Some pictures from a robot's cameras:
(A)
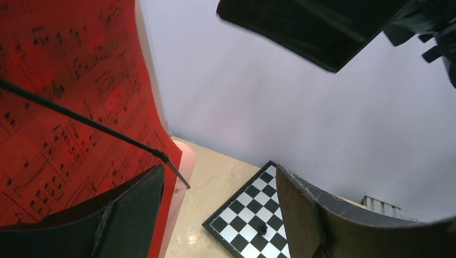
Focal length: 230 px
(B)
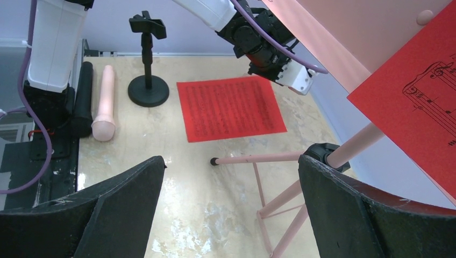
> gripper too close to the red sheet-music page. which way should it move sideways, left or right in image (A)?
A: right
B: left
A
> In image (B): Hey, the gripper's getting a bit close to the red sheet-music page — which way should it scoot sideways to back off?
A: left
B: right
A
